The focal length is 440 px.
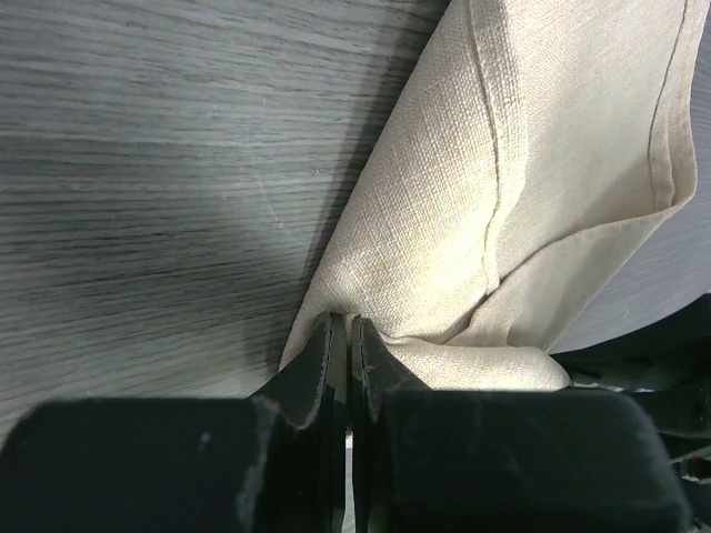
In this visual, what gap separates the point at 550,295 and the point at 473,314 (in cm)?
7.5

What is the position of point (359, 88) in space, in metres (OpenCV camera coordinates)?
(0.001, -0.050, 0.121)

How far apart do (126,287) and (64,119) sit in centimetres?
4.0

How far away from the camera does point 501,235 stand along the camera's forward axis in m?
0.195

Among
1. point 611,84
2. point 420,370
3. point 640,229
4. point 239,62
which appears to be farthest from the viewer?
point 640,229

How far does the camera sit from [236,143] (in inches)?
4.20

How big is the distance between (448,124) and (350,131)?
2.8 centimetres

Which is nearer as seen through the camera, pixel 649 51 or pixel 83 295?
pixel 83 295

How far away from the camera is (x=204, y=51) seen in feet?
0.306

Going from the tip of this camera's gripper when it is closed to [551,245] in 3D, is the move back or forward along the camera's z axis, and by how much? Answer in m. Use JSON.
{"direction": "forward", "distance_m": 0.075}

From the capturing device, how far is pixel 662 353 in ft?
0.699

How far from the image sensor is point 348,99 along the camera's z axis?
12.0 cm

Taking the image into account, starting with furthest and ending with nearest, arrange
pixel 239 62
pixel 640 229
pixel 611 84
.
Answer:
pixel 640 229 → pixel 611 84 → pixel 239 62

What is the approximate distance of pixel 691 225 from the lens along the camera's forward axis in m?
0.414

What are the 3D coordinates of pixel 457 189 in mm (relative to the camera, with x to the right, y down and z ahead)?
(30, -24, 131)

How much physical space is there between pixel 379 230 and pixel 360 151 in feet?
0.080

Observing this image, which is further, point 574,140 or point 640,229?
point 640,229

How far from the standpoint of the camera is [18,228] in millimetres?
86

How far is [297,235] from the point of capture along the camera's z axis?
0.130m

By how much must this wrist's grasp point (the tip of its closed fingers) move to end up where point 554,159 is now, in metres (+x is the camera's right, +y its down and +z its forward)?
(0.092, -0.067, 0.045)

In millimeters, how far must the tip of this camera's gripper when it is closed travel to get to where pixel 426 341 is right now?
41

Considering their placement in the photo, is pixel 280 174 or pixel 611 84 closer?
pixel 280 174

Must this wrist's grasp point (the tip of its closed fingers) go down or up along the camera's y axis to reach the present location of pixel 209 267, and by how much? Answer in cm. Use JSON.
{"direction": "up", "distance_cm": 1.9}

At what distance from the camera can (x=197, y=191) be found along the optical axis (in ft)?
0.347

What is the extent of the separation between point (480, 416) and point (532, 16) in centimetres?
15.8

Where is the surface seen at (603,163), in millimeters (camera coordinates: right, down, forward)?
(128, -55, 224)

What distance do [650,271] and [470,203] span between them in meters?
0.347
